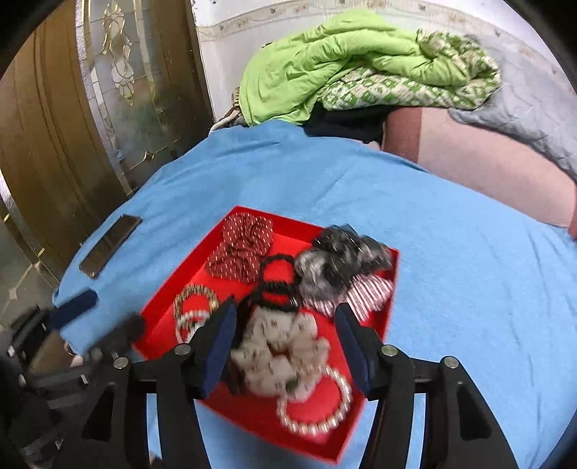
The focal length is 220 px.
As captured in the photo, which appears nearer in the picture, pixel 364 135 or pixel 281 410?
pixel 281 410

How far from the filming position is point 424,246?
11.22 inches

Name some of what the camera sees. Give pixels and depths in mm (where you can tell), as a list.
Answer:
- dark phone (109, 245): 327 mm
- black sheer scrunchie (339, 260): 191 mm
- black hair tie (273, 284)
- dark red dotted scrunchie (241, 250): 265 mm
- white dotted scrunchie (277, 350): 183 mm
- red tray (252, 414): 156 mm

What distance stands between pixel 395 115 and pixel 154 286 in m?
0.662

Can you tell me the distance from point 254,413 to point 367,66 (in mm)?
785

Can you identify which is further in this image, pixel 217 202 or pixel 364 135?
pixel 364 135

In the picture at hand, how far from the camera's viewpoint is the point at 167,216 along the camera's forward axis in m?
0.375

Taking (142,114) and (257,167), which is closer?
(257,167)

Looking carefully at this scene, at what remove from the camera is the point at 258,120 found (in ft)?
1.986

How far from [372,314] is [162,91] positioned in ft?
3.587

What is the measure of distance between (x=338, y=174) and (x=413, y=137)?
0.261 m

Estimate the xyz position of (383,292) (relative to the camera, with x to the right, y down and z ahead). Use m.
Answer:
(0.094, 0.042, 0.192)

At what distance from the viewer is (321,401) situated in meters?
0.163

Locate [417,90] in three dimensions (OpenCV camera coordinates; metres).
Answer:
(0.336, -0.400, 0.377)

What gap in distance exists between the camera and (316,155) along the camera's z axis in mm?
490

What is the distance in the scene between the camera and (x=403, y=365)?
0.064 meters

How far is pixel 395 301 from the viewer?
0.764 ft

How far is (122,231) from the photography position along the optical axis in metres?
0.349
